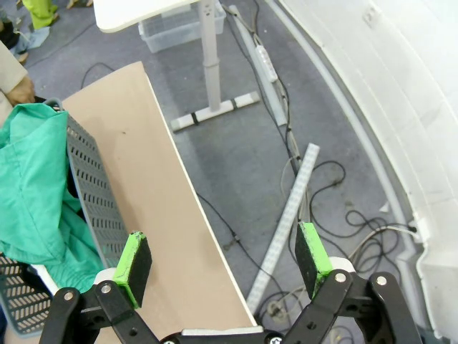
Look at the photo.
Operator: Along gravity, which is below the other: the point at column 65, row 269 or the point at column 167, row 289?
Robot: The point at column 167, row 289
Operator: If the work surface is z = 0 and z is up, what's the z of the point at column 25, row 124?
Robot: Approx. 14.8 cm
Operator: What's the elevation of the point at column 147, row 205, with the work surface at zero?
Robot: Approx. 0.0 cm
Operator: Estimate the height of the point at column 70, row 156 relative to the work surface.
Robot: Approx. 12.7 cm
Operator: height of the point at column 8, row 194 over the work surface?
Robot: Approx. 14.6 cm
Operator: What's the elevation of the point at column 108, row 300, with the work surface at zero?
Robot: Approx. 30.4 cm
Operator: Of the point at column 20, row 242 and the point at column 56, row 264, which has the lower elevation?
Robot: The point at column 56, row 264
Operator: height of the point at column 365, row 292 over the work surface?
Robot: Approx. 30.3 cm
